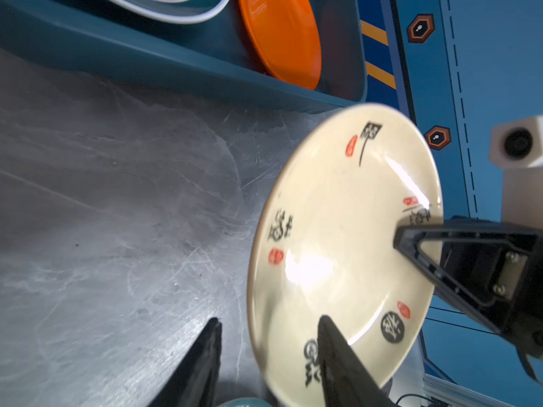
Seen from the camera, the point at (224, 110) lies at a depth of 21.9 centimeters.
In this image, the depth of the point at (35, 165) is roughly 12.6 centimeters.
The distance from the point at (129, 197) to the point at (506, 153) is 27.8 centimeters.
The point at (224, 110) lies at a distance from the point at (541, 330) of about 26.5 centimeters.
